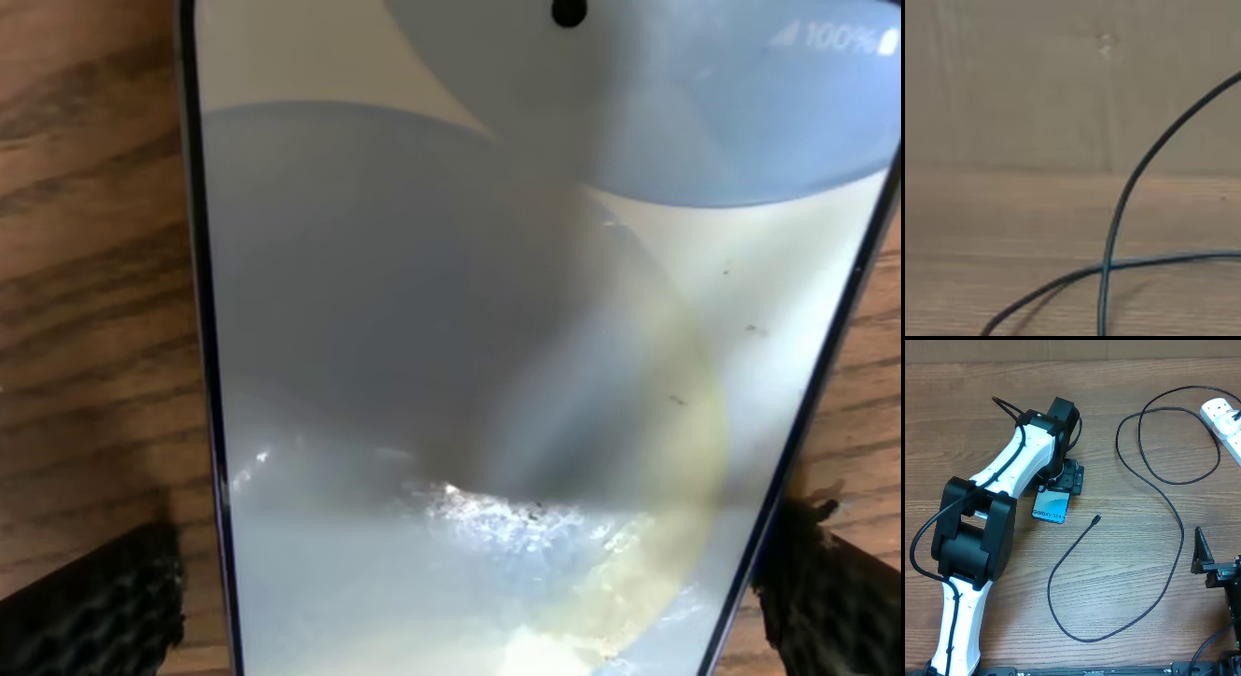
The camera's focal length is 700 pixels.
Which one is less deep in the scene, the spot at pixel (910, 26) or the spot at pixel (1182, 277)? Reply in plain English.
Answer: Looks like the spot at pixel (1182, 277).
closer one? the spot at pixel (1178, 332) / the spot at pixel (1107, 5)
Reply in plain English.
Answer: The spot at pixel (1178, 332) is closer to the camera.
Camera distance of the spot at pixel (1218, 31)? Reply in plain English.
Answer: It's about 0.586 meters away.
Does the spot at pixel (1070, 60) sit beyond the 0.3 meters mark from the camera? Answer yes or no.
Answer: yes
